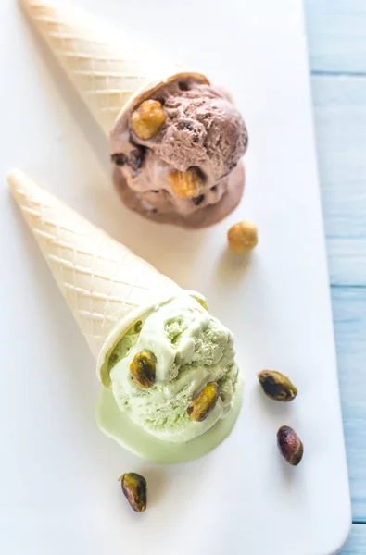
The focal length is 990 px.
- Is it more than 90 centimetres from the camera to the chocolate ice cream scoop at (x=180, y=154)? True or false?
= False.
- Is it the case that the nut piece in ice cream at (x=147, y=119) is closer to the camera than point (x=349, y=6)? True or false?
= True.
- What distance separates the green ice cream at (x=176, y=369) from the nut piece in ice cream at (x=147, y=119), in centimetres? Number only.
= 10.9
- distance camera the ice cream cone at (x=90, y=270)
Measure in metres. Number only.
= 0.434
